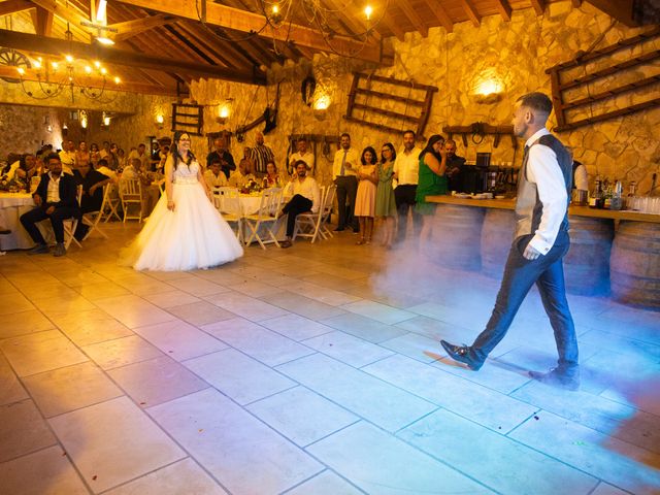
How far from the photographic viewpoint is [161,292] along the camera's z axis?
14.1 ft

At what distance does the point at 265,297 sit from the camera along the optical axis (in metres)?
4.20

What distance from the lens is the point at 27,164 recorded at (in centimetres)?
786

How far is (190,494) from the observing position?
169 centimetres

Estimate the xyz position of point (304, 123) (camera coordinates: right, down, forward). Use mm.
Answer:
(-544, -2675, 10211)

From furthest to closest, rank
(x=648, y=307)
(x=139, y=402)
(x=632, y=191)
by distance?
1. (x=632, y=191)
2. (x=648, y=307)
3. (x=139, y=402)

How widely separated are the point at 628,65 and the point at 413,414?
5.27 metres

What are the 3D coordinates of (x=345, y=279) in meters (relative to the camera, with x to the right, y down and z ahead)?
(0.17, 0.34, 4.91)

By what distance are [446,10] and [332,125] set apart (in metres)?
3.13

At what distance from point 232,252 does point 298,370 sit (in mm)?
3033

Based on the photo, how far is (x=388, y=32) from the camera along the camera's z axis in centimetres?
809

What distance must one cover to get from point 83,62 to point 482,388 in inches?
469

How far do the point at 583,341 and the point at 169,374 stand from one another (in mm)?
2781

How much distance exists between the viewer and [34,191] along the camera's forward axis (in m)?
5.91

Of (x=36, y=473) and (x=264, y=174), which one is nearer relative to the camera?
(x=36, y=473)

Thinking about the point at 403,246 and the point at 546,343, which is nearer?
the point at 546,343

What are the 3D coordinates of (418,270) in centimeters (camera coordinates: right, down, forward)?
(101, 27, 545)

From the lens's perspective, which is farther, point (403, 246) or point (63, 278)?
point (403, 246)

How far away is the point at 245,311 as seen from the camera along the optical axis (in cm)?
379

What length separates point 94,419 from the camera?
2.17m

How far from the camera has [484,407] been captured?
7.80 feet

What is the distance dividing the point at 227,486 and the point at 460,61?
7007 millimetres

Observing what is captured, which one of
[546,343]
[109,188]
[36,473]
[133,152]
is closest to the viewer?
[36,473]
